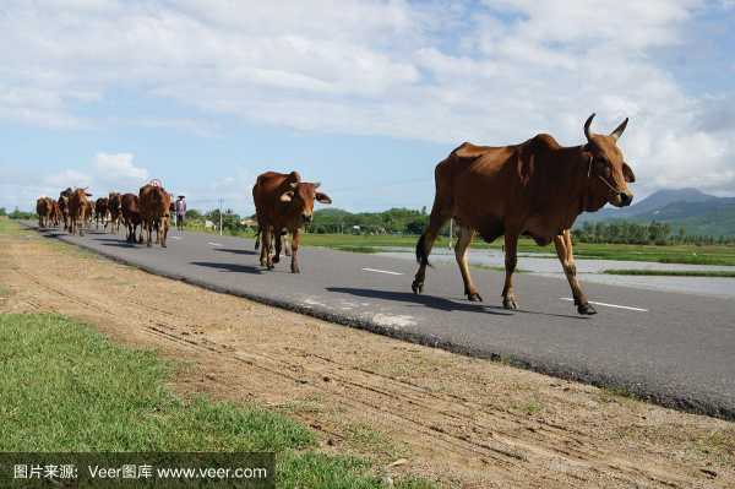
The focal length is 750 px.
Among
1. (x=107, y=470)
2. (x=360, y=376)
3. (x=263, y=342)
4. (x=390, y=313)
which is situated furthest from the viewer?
(x=390, y=313)

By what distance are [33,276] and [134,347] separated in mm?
8615

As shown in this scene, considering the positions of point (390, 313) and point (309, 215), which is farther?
point (309, 215)

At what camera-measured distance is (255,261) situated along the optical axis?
65.5 ft

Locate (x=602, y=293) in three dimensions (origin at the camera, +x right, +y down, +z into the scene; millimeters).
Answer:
(4172, 871, 13352)

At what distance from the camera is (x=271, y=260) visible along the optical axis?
18.2m

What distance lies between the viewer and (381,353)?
7766mm

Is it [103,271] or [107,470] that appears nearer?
[107,470]

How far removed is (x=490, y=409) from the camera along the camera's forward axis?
18.4 feet

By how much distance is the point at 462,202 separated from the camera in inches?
470

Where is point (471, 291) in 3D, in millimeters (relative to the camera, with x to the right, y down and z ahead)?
(1658, 745, 12023)

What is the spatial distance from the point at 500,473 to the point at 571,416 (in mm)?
1470

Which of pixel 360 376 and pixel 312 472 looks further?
pixel 360 376

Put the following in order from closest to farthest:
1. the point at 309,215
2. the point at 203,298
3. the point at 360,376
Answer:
the point at 360,376 < the point at 203,298 < the point at 309,215

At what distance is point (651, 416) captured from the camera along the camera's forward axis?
5.63 meters

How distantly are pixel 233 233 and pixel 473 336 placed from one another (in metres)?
49.6

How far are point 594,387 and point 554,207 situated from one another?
453cm

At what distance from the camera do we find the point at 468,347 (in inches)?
315

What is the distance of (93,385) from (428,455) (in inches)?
108

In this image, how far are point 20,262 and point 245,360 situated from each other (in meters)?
13.5

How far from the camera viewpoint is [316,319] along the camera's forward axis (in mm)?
10297

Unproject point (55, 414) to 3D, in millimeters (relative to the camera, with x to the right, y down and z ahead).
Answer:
(-2058, 1124, 4957)

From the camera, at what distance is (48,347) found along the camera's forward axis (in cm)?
720
